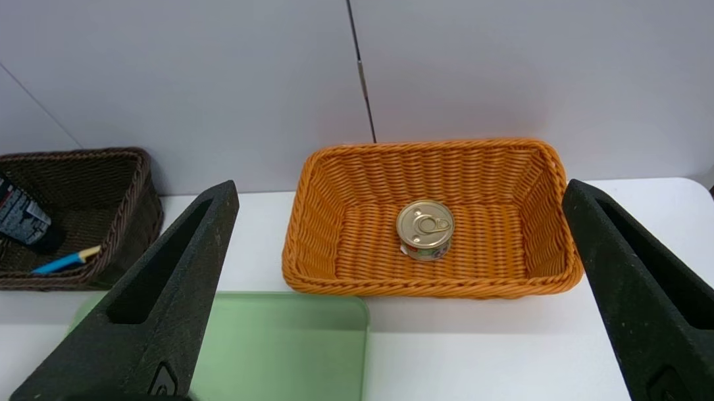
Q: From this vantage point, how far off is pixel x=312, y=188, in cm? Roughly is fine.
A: 52 centimetres
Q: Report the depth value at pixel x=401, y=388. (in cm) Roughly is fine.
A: 43 centimetres
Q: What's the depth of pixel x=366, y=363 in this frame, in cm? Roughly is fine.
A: 45 centimetres
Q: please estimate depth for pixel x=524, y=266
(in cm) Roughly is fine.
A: 48 centimetres
